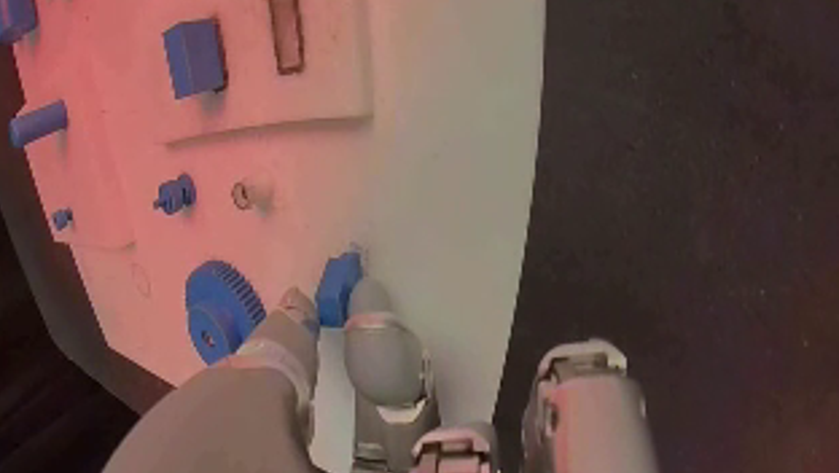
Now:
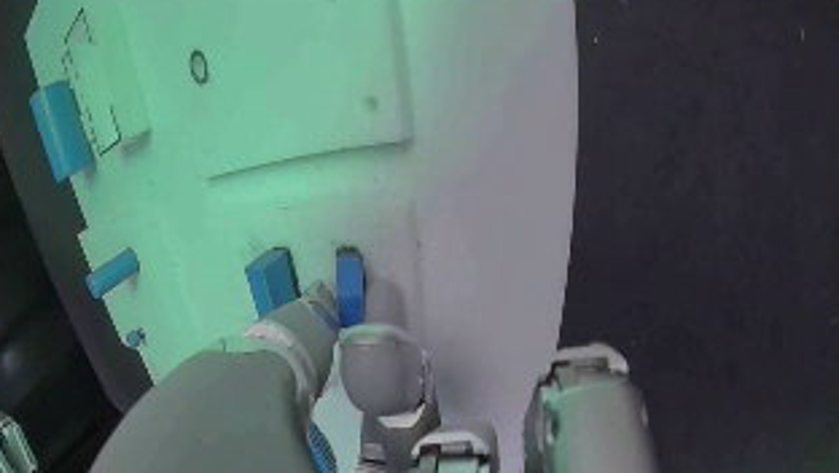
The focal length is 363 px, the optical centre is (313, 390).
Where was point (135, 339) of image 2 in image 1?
[63, 220]
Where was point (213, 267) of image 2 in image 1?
[141, 89]
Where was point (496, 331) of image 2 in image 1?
[468, 63]
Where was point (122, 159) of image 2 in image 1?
[64, 4]
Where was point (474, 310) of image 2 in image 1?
[439, 39]
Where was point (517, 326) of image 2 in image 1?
[495, 51]
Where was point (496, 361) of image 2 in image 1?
[470, 108]
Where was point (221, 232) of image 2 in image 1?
[150, 35]
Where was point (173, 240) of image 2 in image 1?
[104, 78]
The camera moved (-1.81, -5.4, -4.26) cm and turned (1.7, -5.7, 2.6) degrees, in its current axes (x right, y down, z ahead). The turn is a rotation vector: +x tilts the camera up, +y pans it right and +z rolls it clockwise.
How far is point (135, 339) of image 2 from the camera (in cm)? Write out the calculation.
Same point in image 1: (63, 220)
Lens distortion: too large to triangulate
Depth ≈ 29.0 cm
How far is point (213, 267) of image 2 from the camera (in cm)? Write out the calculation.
Same point in image 1: (141, 89)
Lens distortion: too large to triangulate
Depth ≈ 19.7 cm
